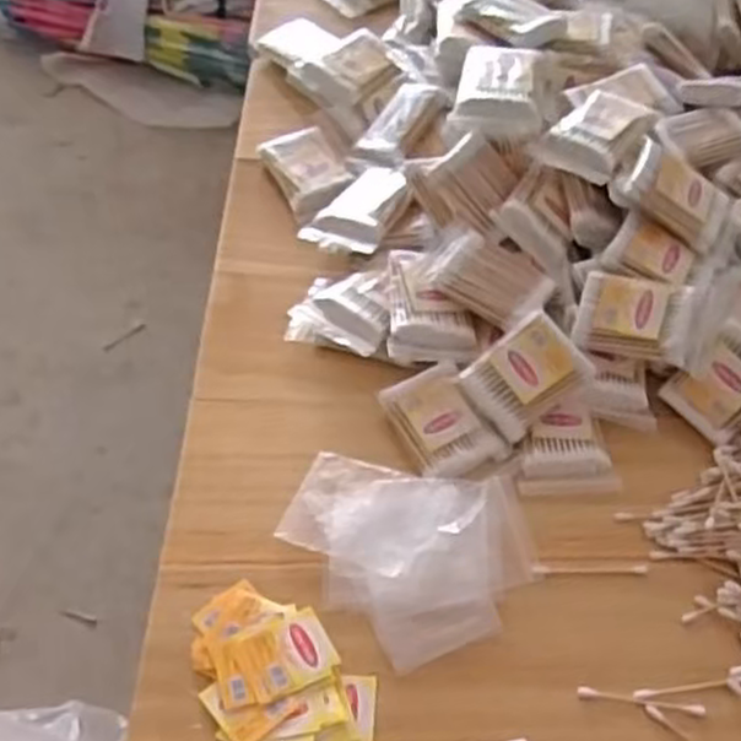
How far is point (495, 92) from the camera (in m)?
0.656
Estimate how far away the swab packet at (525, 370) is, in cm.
59.5
